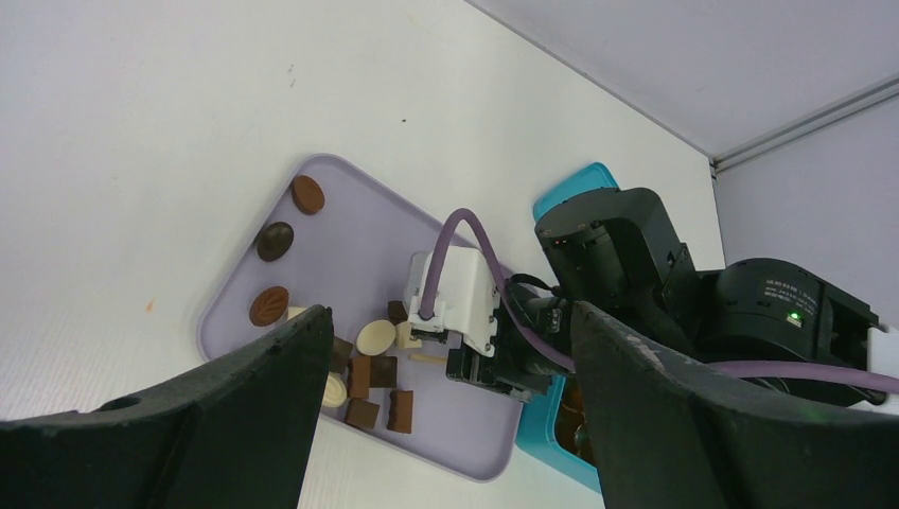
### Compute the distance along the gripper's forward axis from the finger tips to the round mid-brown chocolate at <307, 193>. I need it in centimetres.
Roughly 22.2 cm

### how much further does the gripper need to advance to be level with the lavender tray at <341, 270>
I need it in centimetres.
Roughly 17.5 cm

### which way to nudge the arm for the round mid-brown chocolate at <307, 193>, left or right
Left

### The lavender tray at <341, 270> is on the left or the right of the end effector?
Left

